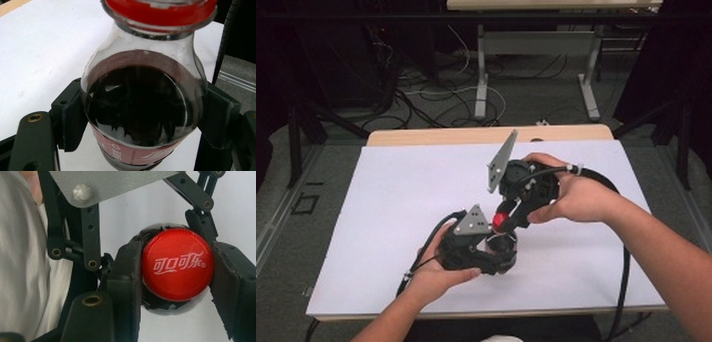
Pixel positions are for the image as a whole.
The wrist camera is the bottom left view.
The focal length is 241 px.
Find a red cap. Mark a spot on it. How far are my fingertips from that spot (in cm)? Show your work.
Where the fingertips would meet: pixel (173, 265), depth ≈ 11.2 cm
Red cap: pixel (175, 269), depth ≈ 9.9 cm
Ahead = object depth - fingertip depth = 9.9 - 11.2 = -1.3 cm
Right of the fingertips ≈ 0.0 cm
Down from the fingertips ≈ 0.0 cm
Straight-line distance = √(ahead² + right² + down²) = √((-1.3)² + 0.0² + 0.0²) = 1.3 cm
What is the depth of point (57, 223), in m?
0.15
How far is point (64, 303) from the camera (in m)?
0.33
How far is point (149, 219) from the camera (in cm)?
32.3
